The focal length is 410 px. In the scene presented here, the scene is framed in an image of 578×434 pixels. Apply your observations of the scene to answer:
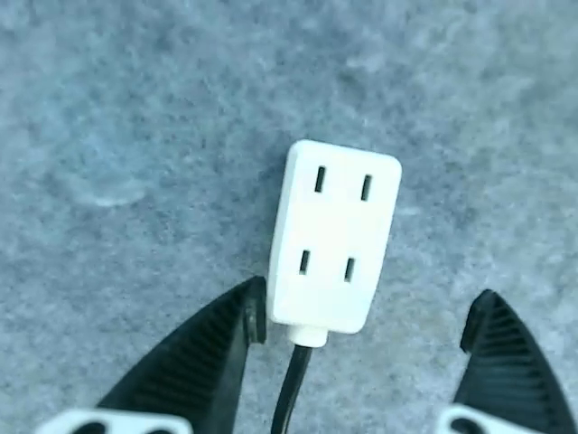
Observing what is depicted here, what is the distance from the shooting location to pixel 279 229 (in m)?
0.11

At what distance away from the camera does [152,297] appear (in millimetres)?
129

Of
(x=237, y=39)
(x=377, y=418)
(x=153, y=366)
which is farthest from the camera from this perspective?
(x=377, y=418)

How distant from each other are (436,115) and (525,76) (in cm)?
2.5

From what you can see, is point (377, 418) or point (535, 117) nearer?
point (535, 117)

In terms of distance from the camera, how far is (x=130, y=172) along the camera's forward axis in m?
0.12

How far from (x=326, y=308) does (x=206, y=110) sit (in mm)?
65

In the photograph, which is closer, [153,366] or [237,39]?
[153,366]

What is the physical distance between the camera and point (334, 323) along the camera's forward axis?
0.12m

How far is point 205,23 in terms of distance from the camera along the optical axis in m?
0.11

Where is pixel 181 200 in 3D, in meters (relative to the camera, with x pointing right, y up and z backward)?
(-0.035, 0.005, -0.121)

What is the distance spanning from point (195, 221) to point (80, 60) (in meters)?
0.05

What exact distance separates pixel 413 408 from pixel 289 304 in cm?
6.3

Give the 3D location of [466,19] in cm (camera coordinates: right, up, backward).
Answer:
(4.4, 5.2, -10.7)

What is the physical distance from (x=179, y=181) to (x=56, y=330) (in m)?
0.07

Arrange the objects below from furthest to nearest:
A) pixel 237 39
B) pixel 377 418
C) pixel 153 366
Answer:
1. pixel 377 418
2. pixel 237 39
3. pixel 153 366

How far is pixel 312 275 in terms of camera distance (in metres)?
0.11

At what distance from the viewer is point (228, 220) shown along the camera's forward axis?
0.12 m

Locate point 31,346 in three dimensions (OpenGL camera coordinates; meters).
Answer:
(-0.088, -0.042, -0.134)

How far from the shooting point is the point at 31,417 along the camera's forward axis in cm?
14.1

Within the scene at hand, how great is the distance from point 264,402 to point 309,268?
57 mm

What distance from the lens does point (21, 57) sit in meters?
0.11
